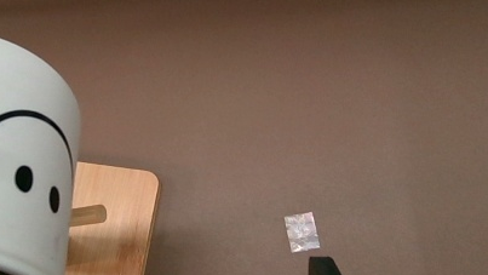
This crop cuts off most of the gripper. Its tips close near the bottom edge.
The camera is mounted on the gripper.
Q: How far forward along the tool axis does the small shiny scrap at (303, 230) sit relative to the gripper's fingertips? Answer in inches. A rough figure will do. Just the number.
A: 9
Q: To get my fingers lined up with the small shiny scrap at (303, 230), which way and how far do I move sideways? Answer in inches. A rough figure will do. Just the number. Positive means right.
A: 4
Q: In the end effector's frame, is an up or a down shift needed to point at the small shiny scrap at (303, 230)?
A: down
